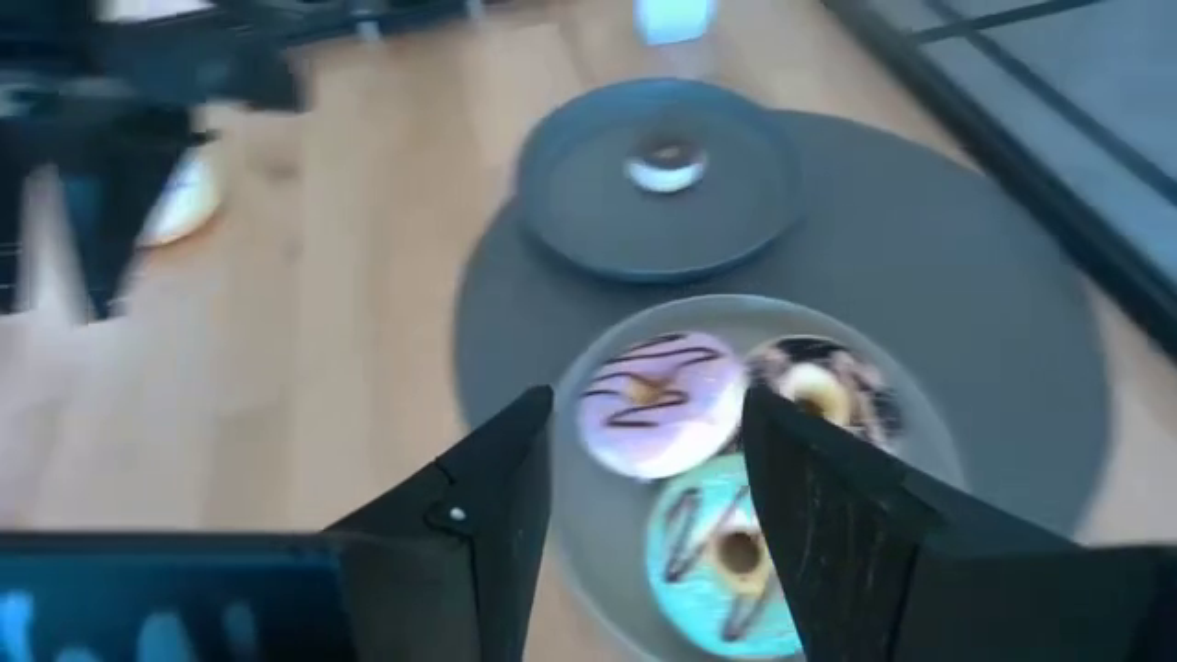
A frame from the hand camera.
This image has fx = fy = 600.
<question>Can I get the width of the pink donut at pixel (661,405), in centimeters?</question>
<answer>8.4cm.</answer>
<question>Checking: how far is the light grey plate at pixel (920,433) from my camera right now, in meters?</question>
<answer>0.288m.</answer>
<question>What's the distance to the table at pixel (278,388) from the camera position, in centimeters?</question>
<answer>36.0cm.</answer>
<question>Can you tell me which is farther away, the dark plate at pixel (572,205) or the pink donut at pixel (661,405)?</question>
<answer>The dark plate.</answer>
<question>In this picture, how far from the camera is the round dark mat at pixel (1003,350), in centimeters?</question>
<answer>33.0cm.</answer>
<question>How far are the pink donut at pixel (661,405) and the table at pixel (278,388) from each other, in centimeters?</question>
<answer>23.7cm.</answer>
